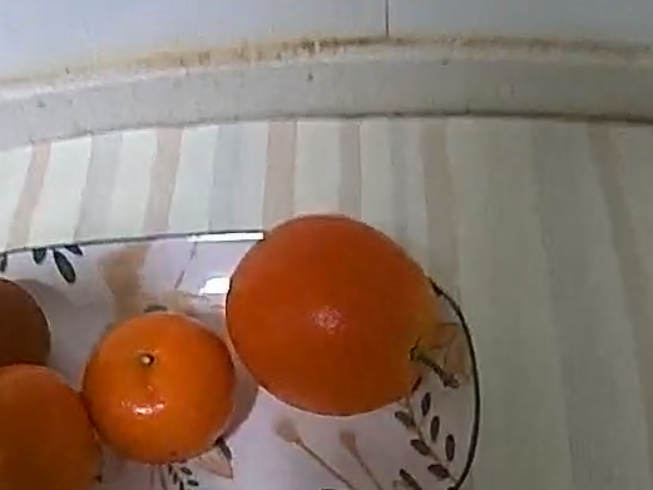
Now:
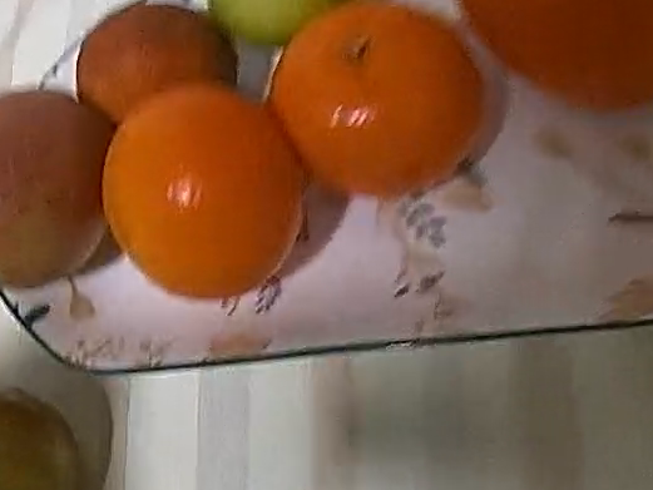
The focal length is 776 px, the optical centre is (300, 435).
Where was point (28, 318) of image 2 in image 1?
out of view
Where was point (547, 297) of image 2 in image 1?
out of view
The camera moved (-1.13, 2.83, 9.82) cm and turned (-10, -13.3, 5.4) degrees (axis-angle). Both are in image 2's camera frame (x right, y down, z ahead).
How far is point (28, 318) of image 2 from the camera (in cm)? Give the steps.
In image 1: out of view, so can't triangulate
Depth: about 24.8 cm
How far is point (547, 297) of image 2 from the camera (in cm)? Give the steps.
In image 1: out of view, so can't triangulate
Depth: about 20.3 cm
